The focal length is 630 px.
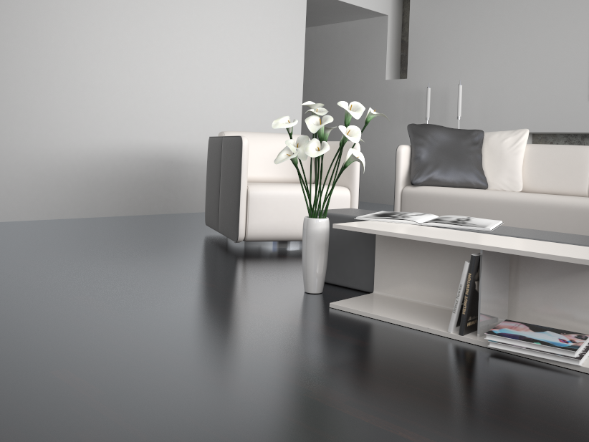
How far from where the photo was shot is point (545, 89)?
6.04 m

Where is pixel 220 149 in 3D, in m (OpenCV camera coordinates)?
(-0.47, -0.46, 4.00)

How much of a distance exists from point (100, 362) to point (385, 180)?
6.02 metres

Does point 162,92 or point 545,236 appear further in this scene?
point 162,92

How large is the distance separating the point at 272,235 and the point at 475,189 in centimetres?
142

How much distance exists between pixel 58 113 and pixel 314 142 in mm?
2998

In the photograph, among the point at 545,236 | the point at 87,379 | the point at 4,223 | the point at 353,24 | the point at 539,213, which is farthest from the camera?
the point at 353,24

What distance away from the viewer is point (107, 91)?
16.2 ft

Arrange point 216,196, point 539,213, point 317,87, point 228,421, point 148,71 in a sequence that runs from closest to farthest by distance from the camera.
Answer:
point 228,421 < point 539,213 < point 216,196 < point 148,71 < point 317,87

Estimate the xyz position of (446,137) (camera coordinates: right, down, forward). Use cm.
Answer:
(107, -59, 442)

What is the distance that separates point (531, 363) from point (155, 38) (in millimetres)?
4233

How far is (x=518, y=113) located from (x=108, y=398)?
18.5 feet

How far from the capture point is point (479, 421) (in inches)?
57.8

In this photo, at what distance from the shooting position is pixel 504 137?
4.44 meters

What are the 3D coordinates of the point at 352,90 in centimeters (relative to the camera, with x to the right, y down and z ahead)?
(73, -163, 777)

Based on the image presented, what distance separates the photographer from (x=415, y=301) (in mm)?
2503

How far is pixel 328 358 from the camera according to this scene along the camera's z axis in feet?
6.08

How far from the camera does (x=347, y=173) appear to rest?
3866 mm

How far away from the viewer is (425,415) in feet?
4.88

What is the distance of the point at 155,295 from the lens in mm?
2521

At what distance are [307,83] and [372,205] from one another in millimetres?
2086

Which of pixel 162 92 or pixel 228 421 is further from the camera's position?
pixel 162 92

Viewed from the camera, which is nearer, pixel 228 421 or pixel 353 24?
pixel 228 421
